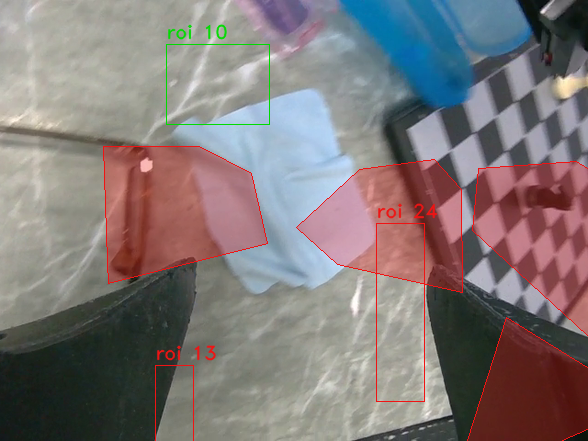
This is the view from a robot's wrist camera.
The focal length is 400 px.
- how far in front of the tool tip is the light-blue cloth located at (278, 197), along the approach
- Looks like 101 mm.
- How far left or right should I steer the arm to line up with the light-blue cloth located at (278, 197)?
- Something like 27 mm left.
